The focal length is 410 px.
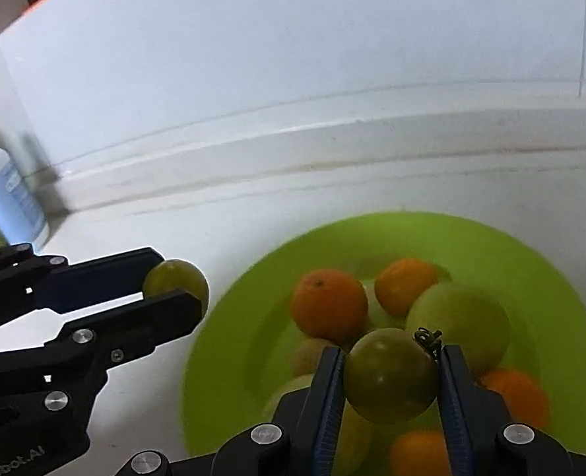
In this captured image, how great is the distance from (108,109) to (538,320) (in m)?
0.43

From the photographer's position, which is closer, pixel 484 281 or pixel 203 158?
pixel 484 281

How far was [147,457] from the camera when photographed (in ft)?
0.24

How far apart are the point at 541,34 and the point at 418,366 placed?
30.0 centimetres

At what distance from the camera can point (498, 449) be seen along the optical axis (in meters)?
0.07

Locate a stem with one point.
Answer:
(427, 340)

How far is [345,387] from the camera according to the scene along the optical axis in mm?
110

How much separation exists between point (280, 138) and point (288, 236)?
0.324 ft

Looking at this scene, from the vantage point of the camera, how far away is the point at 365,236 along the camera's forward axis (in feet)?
0.86

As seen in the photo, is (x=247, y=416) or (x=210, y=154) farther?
(x=210, y=154)

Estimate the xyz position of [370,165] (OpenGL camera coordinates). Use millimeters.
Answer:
(68, 65, -356)

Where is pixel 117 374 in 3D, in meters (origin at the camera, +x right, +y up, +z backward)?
(-0.130, -0.093, -0.261)

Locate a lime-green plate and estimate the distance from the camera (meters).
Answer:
(550, 275), 0.192 meters

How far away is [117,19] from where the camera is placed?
1.041ft

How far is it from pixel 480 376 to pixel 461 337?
20 mm

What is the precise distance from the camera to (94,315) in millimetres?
126

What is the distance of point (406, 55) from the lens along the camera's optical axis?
0.30 meters

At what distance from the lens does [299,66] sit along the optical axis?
32.5cm

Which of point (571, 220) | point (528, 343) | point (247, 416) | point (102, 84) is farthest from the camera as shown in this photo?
point (102, 84)
